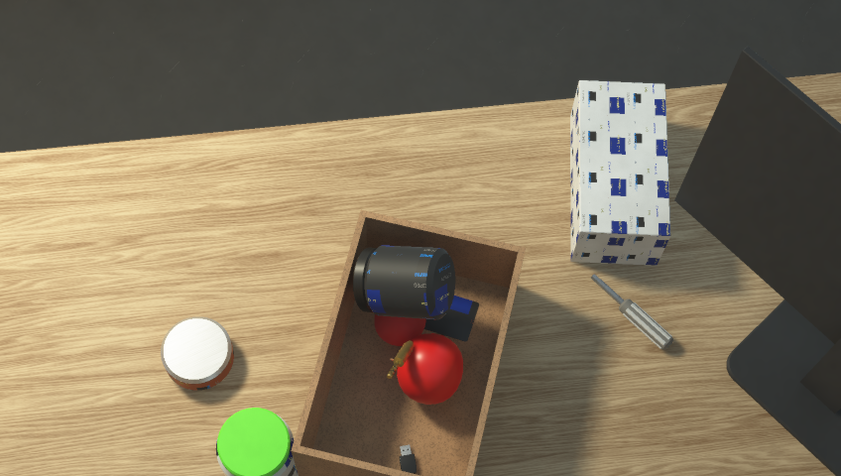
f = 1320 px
### Would the jar at <405, 282> make it through a 10 cm-wide passage? (yes/no)
Yes

### Check whether the can measures more than 6.5 cm from side to side. (yes/no)
Yes

### Estimate how far the can at <197, 353> lies from the jar at <405, 282> in the physical scene.
28 cm

### Along whichever side is longest, how long is the jar at <405, 282>?
12 cm

### The box less wide than 28 cm? (yes/no)
Yes

### Figure out the length of the box.
23 cm

